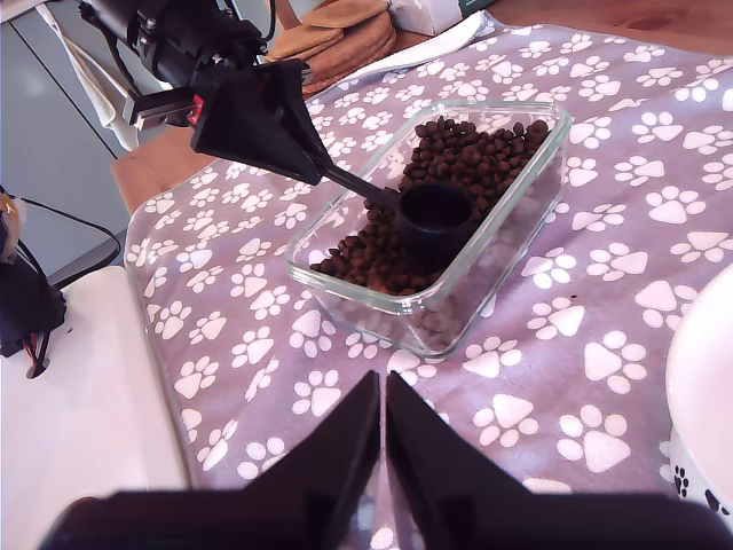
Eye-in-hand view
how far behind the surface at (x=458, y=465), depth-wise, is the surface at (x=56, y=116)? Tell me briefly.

Roughly 65.7 inches.

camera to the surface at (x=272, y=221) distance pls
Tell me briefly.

Looks like 18.7 inches.

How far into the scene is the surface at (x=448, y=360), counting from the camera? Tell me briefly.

Depth: 11.8 inches.

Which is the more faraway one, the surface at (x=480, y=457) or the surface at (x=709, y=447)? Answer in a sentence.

The surface at (x=709, y=447) lies farther out.

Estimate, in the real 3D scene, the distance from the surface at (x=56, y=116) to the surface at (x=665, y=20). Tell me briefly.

Around 73.7 inches.

